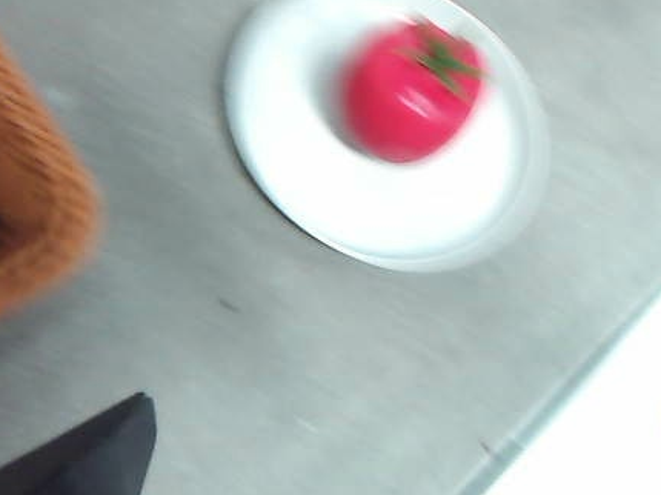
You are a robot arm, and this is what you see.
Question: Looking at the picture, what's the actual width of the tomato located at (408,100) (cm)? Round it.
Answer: 8 centimeters

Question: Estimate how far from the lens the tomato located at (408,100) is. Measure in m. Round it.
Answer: 0.37 meters

